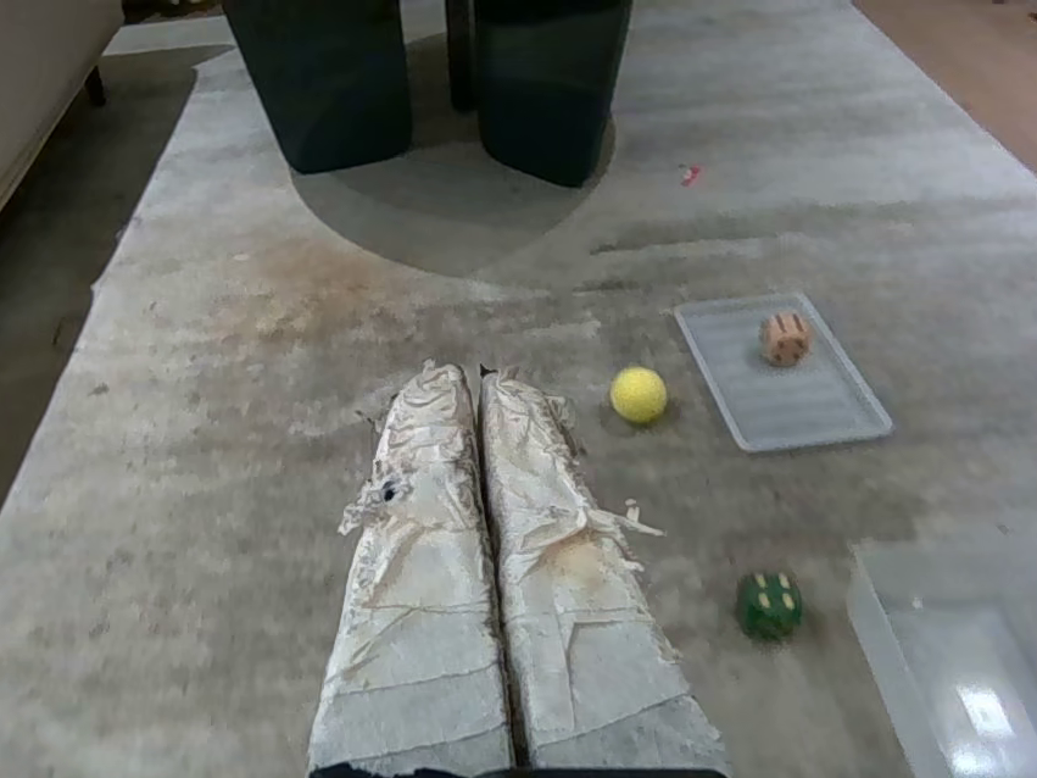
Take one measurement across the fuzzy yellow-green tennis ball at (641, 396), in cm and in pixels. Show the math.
Physical size: about 6.9 cm
Opposite edges: (612, 382), (665, 408)
Apparent size = sqrt((665 - 612)^2 + (408 - 382)^2) = 59 px
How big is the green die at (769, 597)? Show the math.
Physical size: about 6.2 cm
Opposite edges: (769, 573), (769, 639)
Apparent size = 639 - 573 = 66 px
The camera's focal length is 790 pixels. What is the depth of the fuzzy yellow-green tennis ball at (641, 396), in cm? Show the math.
Distance from the camera = focal length * physical size / apparent size = 790 * 6.9 / 59 = 92.4 cm
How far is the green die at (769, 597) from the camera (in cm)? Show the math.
Distance from the camera = focal length * physical size / apparent size = 790 * 6.2 / 66 = 74.2 cm
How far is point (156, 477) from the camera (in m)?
1.007
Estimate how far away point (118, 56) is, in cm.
201.1
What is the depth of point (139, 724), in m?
0.776
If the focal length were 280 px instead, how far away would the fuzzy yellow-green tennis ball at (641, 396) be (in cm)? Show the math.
Distance from the camera = focal length * physical size / apparent size = 280 * 6.9 / 59 = 32.7 cm
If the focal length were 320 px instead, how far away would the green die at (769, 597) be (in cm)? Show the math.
Distance from the camera = focal length * physical size / apparent size = 320 * 6.2 / 66 = 30.1 cm
